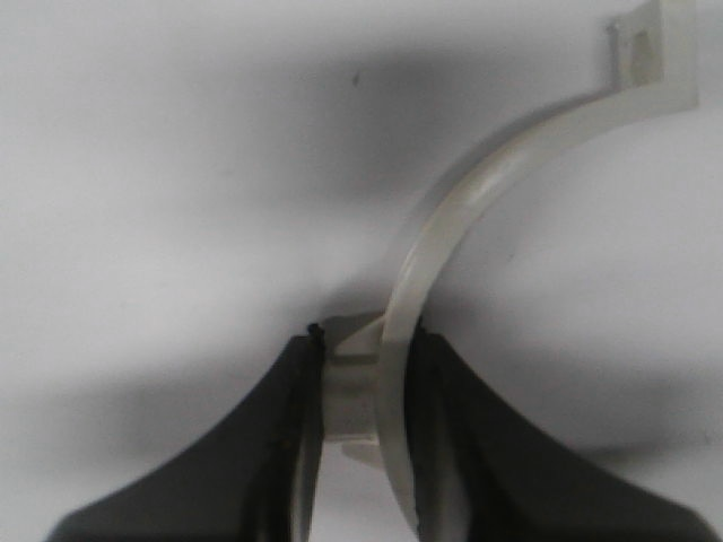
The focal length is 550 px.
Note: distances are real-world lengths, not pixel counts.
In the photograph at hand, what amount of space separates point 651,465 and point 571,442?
0.02 m

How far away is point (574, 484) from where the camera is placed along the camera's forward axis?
0.219ft

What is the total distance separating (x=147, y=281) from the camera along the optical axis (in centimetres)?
12.5

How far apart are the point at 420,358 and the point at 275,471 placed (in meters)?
0.04

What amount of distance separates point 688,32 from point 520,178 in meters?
0.04

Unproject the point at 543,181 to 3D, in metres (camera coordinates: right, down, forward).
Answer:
(0.041, -0.015, 0.127)

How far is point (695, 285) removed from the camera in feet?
0.44

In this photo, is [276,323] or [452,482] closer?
[452,482]

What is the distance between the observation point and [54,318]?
0.12 meters

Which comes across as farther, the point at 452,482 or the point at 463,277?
the point at 463,277

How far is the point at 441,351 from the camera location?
10.9cm

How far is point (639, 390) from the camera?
137 mm

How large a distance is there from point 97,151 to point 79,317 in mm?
37

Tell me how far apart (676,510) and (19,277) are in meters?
0.13

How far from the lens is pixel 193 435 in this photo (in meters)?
0.13

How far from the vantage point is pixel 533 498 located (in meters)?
0.06

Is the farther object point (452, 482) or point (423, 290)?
point (423, 290)

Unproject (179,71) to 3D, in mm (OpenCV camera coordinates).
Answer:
(-39, -37, 118)

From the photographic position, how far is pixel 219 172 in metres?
0.12

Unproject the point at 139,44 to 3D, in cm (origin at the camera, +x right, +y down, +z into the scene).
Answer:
(-4.7, -4.2, 11.7)
